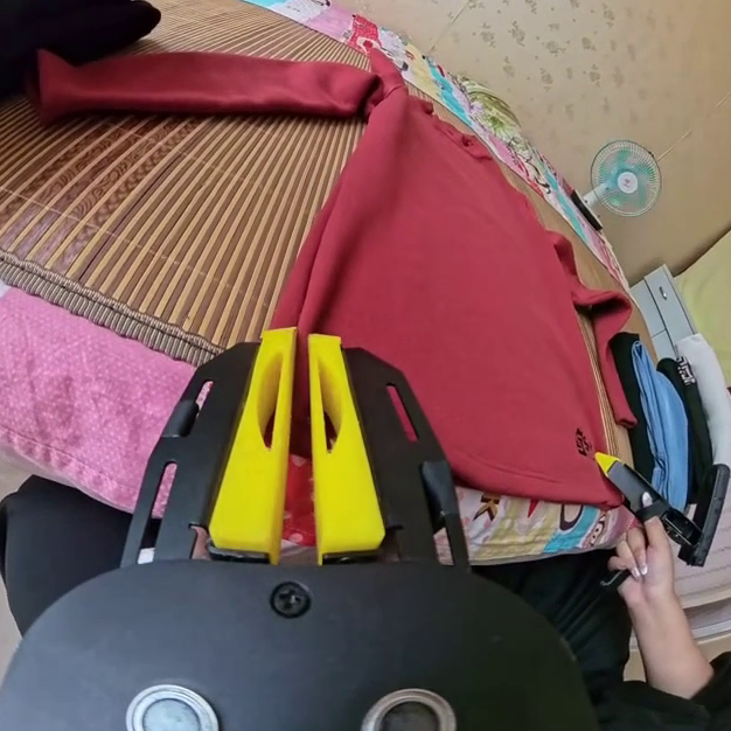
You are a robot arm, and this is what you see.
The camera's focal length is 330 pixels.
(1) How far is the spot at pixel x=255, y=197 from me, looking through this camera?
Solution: About 24.1 cm from the camera.
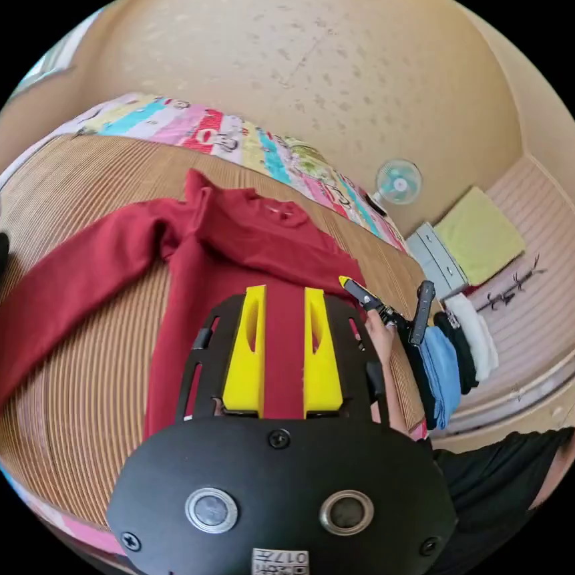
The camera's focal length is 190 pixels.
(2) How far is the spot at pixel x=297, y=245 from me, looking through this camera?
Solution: About 48.1 cm from the camera.
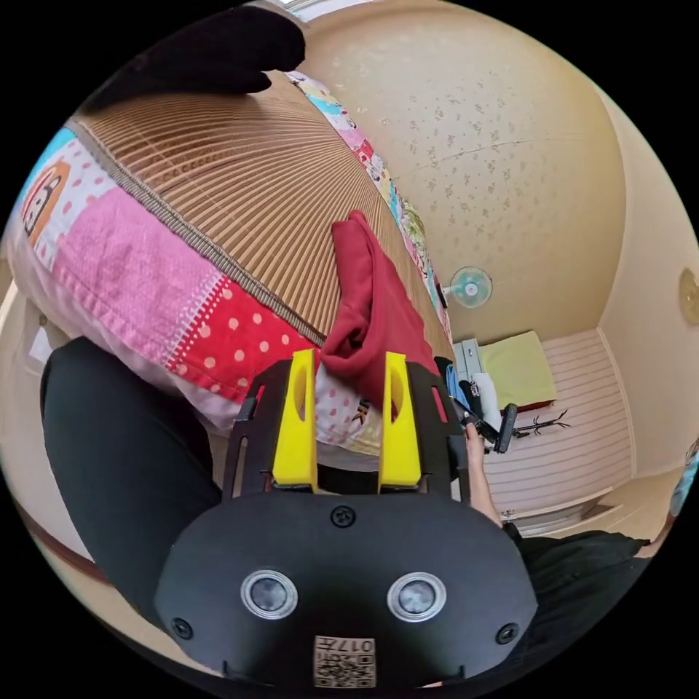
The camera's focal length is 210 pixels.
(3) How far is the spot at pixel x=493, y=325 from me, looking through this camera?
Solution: About 253.4 cm from the camera.
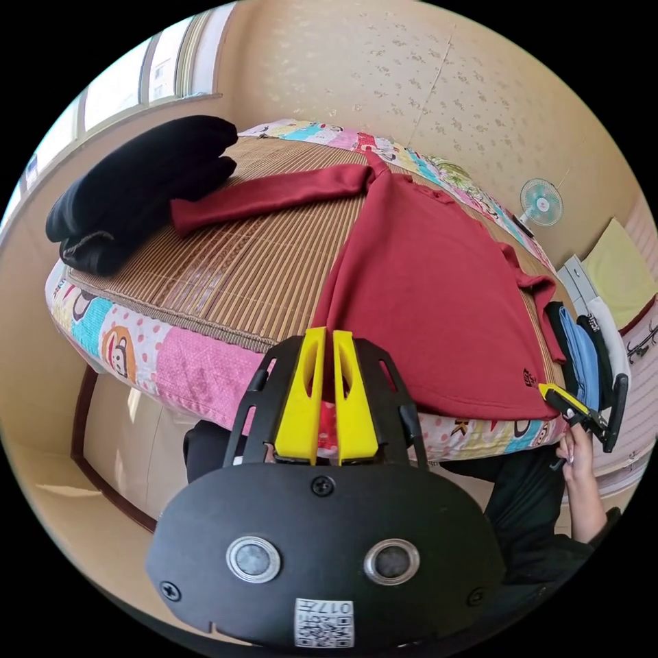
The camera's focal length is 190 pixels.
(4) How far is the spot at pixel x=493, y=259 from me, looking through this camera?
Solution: About 44.5 cm from the camera.
